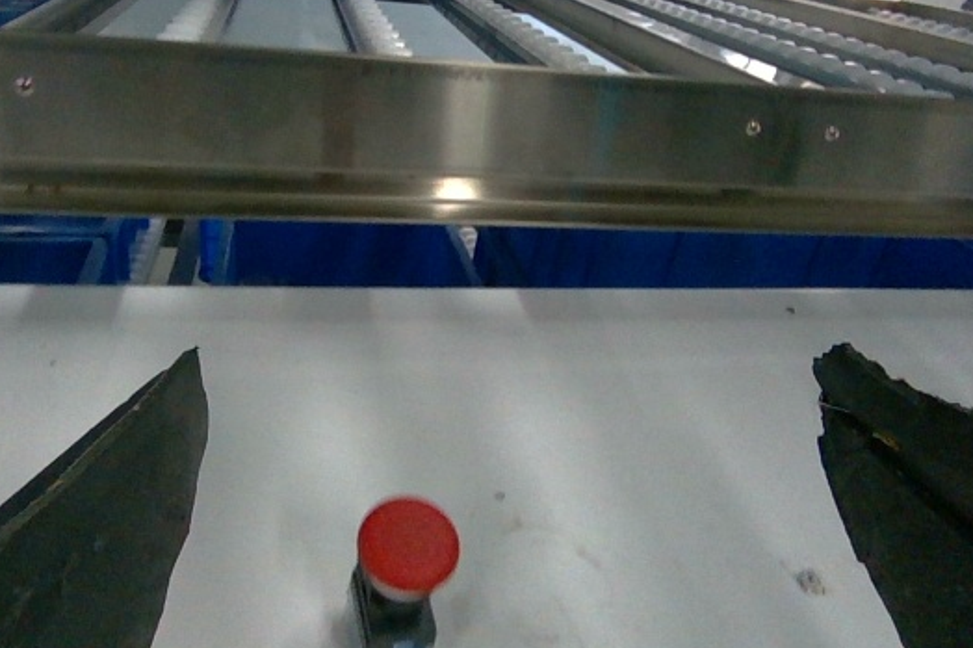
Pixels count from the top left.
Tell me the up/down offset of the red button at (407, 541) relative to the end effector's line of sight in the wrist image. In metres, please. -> down 0.170 meters
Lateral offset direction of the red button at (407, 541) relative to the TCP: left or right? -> left
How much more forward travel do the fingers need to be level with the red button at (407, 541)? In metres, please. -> 0.105 meters
